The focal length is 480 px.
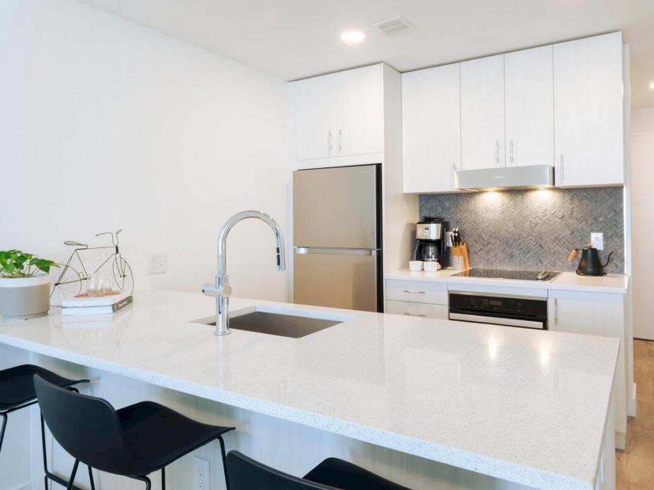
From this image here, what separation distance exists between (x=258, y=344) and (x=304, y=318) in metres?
0.58

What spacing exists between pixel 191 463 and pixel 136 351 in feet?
1.51

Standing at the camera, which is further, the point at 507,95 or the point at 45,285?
the point at 507,95

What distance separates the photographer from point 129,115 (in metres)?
2.61

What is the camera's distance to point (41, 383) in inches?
49.6

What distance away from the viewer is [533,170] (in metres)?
2.98

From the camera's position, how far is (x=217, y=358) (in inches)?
54.6

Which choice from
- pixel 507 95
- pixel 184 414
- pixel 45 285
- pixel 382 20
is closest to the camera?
pixel 184 414

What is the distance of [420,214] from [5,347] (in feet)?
9.47

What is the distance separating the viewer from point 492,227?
3.60 metres

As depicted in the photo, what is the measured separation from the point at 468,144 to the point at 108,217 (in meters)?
2.32

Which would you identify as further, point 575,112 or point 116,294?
point 575,112

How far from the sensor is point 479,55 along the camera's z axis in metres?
3.14

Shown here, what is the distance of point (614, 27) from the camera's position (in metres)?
2.63

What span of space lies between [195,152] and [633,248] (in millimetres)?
4431

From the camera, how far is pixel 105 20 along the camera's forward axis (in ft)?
8.19

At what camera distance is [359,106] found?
3.39 m

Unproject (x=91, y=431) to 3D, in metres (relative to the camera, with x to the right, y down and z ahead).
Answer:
(-0.57, 0.45, 1.18)

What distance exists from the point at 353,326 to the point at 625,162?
2.13 metres

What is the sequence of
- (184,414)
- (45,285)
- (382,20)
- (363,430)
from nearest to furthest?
(363,430) < (184,414) < (45,285) < (382,20)

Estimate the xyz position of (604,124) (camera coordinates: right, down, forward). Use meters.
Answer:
(1.66, -0.72, 2.78)

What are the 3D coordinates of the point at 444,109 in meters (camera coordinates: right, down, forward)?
(0.85, -0.97, 3.35)

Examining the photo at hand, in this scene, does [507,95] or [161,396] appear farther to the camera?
[507,95]
